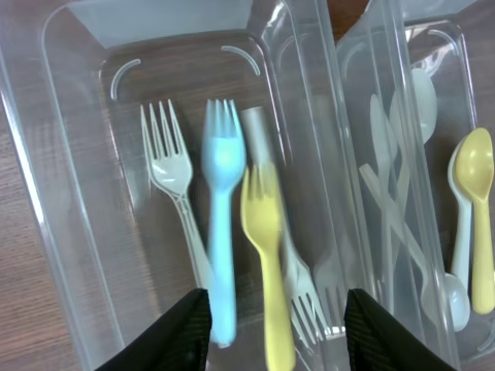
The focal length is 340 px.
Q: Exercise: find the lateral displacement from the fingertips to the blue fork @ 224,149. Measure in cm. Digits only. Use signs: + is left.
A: +3.8
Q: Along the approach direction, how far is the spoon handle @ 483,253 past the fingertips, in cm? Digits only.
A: 15.8
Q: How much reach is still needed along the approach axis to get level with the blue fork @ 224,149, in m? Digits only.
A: 0.145
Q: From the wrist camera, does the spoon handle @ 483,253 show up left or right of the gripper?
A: right
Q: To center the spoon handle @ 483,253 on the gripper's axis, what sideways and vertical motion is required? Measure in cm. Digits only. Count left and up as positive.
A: -17.2, -10.3
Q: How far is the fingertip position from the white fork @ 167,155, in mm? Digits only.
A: 165
